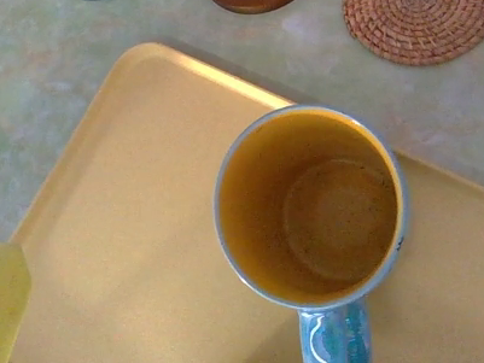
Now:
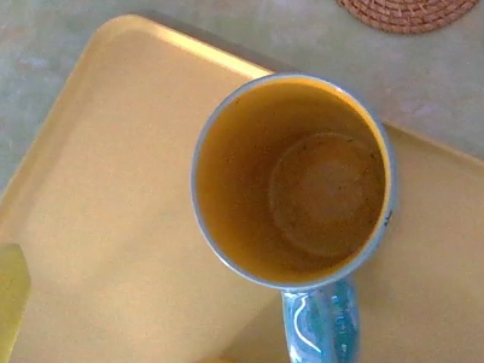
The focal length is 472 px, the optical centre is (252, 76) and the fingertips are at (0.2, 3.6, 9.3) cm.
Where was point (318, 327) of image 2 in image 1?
[332, 348]
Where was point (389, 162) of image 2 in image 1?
[400, 189]
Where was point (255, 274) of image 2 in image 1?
[273, 294]
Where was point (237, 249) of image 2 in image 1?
[255, 269]
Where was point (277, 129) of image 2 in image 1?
[293, 156]
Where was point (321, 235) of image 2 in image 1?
[335, 259]
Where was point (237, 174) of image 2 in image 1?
[256, 198]
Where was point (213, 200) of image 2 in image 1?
[233, 222]
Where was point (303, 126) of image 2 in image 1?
[319, 153]
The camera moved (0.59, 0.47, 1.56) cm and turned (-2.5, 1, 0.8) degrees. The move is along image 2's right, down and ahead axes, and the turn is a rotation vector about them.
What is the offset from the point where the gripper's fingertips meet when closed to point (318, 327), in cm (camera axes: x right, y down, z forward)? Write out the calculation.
In image 1: (332, 348)
Lens distortion: small
Corrected for the turn = (332, 348) rotated by (2.5, -1, -0.8) degrees = (325, 319)
Shift in y = 319 − 327 = -8 px, too small to triangulate
Depth ≈ 17.9 cm
Right of the camera = (x − centre x) × depth ÷ focal length = (318 − 252) × 17.9 ÷ 472 = 2.5 cm
Down from the camera = (y − centre y) × depth ÷ focal length = (327 − 76) × 17.9 ÷ 472 = 9.5 cm
From the fingertips = (right, down, depth) − fingertips = (2.5, 9.5, 17.9) − (0.2, 3.6, 9.3) = (2.3, 5.9, 8.6) cm
Between the fingers? no
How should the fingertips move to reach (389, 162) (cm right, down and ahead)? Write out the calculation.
In image 1: (400, 189)
Lens distortion: small
Corrected for the turn = (400, 189) rotated by (2.5, -1, -0.8) degrees = (391, 165)
Shift in y = 165 − 162 = 3 px, too small to triangulate
Depth ≈ 17.7 cm
Right of the camera = (x − centre x) × depth ÷ focal length = (389 − 252) × 17.7 ÷ 472 = 5.1 cm
Down from the camera = (y − centre y) × depth ÷ focal length = (162 − 76) × 17.7 ÷ 472 = 3.2 cm
From the fingertips = (right, down, depth) − fingertips = (5.1, 3.2, 17.7) − (0.2, 3.6, 9.3) = (4.9, -0.4, 8.4) cm
Between the fingers? no
